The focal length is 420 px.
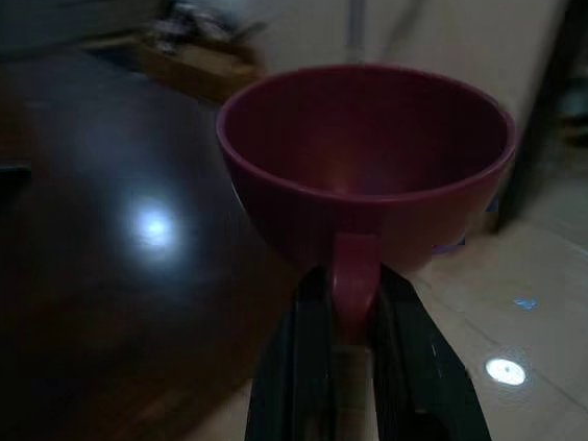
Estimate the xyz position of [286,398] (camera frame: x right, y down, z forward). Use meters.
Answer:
(-0.001, 0.029, 0.068)

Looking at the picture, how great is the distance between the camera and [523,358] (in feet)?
2.95

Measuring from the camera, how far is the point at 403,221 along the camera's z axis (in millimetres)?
104

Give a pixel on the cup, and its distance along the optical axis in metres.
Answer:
(367, 160), 0.182 metres

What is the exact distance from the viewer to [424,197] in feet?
0.33

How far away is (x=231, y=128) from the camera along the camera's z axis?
14.1 cm

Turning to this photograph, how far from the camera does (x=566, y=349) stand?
2.968 ft

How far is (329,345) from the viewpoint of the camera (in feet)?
0.24

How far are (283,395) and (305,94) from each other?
0.12 metres

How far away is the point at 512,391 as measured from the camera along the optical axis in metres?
0.85

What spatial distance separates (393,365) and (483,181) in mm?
56

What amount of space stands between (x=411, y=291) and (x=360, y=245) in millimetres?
17

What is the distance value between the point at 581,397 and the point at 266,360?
1005 millimetres

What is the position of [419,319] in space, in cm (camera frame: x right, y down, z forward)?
(2.4, 1.9, 8.2)

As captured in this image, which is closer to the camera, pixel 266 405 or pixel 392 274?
pixel 266 405

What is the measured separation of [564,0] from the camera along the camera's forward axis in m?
0.87

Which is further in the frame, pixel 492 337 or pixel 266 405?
pixel 492 337

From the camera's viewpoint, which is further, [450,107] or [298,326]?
[450,107]
